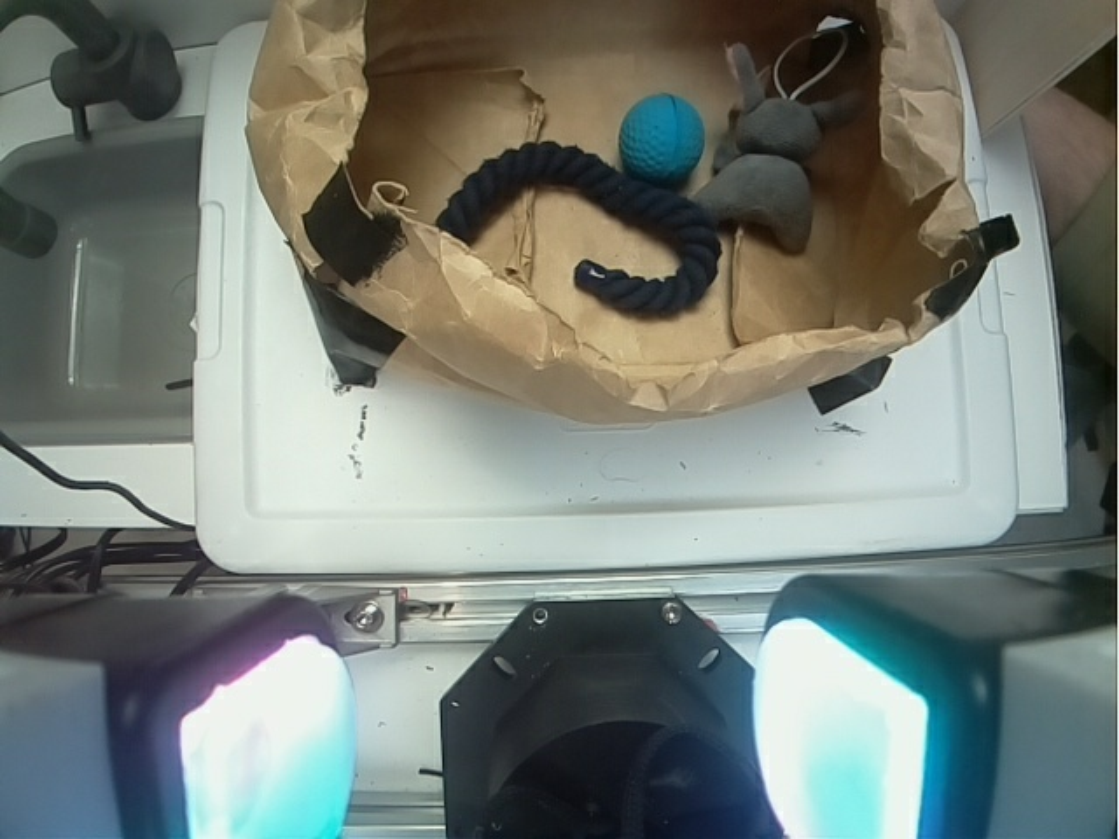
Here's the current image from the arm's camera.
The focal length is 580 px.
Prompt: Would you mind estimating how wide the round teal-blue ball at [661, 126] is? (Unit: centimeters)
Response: 3.8 cm

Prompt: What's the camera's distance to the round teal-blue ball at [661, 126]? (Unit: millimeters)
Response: 256 mm

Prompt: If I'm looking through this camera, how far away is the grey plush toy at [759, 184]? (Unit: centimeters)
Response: 25.5 cm

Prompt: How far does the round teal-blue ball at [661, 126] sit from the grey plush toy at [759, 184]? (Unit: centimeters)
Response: 5.1 cm

